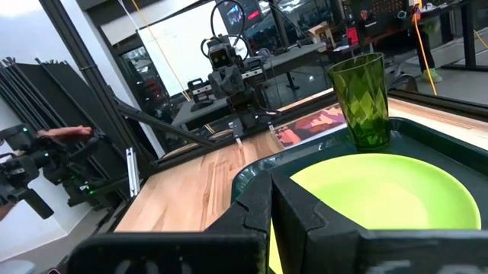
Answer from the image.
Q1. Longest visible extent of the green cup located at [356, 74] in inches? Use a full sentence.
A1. The real-world length of the green cup located at [356, 74] comes to approximately 6.6 in.

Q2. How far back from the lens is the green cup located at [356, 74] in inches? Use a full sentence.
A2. Relative to the camera, the green cup located at [356, 74] sits at a depth of 15.3 in.

